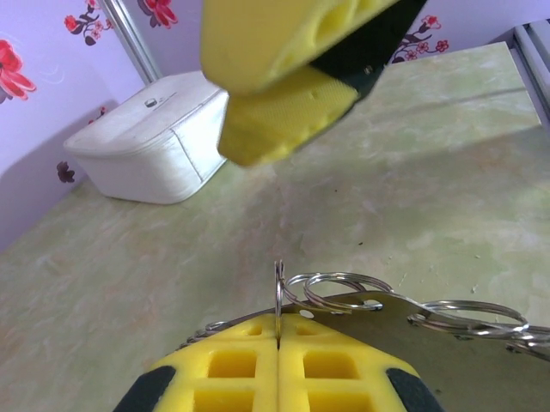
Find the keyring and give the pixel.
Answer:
(423, 319)

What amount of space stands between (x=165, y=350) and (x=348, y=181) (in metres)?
0.244

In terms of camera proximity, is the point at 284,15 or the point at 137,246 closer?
the point at 284,15

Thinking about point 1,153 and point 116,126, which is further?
point 1,153

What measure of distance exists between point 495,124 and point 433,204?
0.144 meters

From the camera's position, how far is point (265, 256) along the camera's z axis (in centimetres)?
32.5

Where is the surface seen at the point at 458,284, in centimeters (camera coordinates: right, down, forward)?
(13.1, 5.6, 23.9)

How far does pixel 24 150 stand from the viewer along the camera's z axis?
572 mm

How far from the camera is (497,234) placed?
260 millimetres

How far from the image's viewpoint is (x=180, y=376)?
62 millimetres

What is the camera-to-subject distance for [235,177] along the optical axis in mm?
457

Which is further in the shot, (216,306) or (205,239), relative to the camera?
(205,239)

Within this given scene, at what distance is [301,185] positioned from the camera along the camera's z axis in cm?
39.4

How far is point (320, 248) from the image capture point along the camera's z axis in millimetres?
309

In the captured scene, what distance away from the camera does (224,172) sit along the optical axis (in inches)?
18.81

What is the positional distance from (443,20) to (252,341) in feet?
2.160

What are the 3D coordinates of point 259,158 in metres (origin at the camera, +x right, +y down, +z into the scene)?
(-0.006, -0.019, 0.134)

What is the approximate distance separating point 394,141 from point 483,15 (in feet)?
1.082
